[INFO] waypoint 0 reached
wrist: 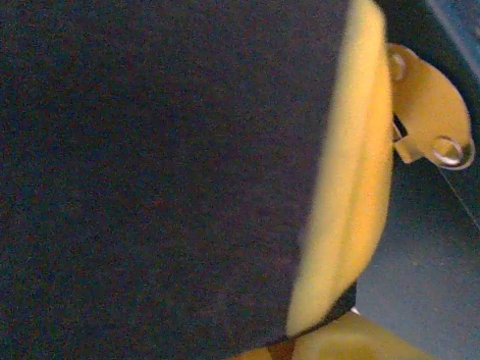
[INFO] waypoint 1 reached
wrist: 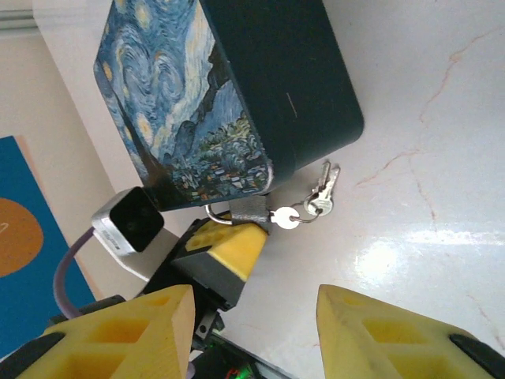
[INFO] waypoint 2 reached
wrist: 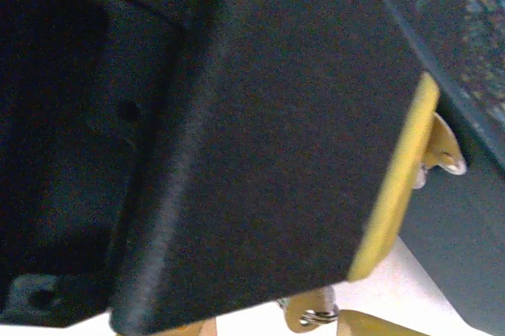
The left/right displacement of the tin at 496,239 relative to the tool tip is 56 millimeters right.
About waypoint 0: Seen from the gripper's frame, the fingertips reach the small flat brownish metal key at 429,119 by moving 26 millimeters right, 49 millimeters up and 1 millimeter forward.
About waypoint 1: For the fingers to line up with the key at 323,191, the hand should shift 47 millimeters right.
